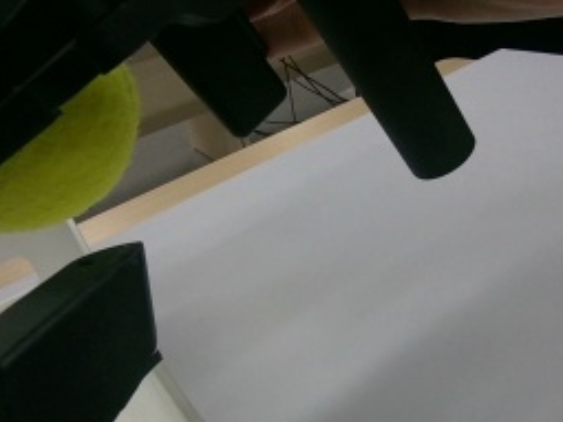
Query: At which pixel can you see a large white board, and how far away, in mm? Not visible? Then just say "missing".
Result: <453, 266>, 307 millimetres
